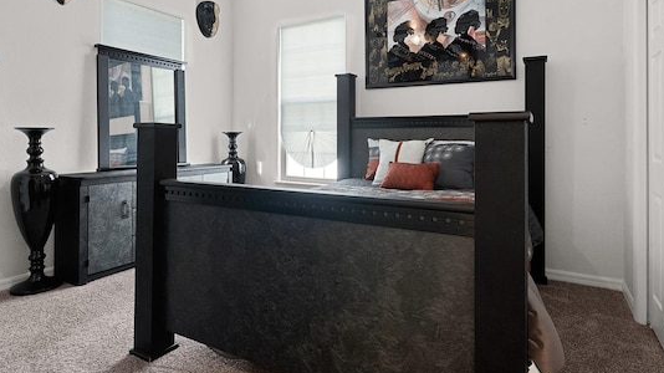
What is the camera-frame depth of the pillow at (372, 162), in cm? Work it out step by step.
Edges: (374, 139), (370, 180)
True size parallel to the image plane ≈ 38.1 cm
Size in the image = √((374 − 370)² + (180 − 139)²) = 41 px
Focal length ≈ 410 px
Distance from the camera = focal length × true size / size in the image = 410 × 38.1 / 41 = 381.0 cm
